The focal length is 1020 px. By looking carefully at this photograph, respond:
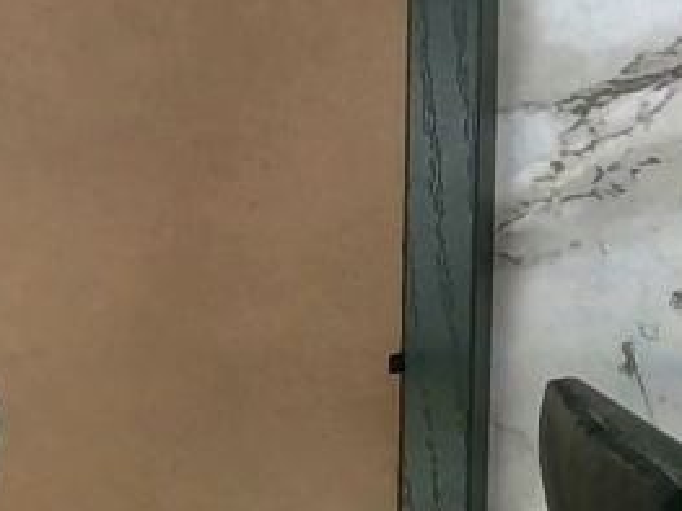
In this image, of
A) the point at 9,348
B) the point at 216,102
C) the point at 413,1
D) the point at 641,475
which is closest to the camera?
the point at 641,475

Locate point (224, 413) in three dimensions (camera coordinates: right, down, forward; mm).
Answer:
(-27, 37, 237)

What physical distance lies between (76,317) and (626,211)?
0.134m

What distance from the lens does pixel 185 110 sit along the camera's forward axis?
0.237m

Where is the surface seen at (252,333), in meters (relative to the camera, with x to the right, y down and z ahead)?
(-0.020, 0.018, 0.233)

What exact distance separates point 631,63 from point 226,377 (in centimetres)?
11.2

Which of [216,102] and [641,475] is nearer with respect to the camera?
[641,475]

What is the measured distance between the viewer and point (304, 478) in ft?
0.755

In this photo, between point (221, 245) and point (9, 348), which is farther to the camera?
point (9, 348)

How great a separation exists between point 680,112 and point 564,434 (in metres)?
0.092

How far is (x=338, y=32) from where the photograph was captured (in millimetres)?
221

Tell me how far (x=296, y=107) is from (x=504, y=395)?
78 millimetres

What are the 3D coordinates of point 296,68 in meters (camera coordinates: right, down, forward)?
(-0.010, -0.041, 0.225)

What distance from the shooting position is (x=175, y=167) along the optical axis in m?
0.239

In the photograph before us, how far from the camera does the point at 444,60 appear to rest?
0.683ft

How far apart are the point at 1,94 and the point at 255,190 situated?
0.077 meters

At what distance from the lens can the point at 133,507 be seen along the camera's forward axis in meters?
0.249

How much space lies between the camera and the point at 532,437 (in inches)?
8.70

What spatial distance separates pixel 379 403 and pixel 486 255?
3.9cm

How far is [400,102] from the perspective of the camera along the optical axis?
21.6cm

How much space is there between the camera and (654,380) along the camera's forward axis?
0.210m

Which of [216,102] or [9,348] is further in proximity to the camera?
[9,348]

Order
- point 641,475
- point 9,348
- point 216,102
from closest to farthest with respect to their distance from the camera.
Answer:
point 641,475 → point 216,102 → point 9,348
